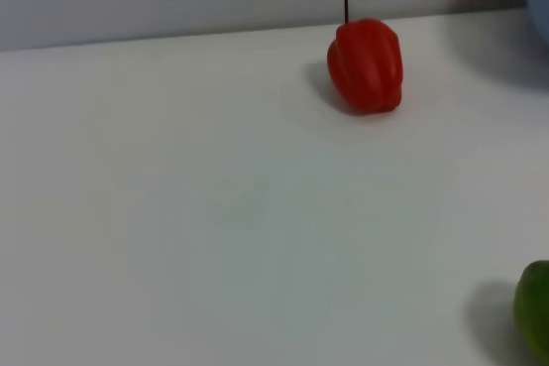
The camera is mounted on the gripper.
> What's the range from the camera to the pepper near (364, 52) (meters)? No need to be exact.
Close to 0.52 meters.
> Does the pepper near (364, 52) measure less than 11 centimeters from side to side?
yep
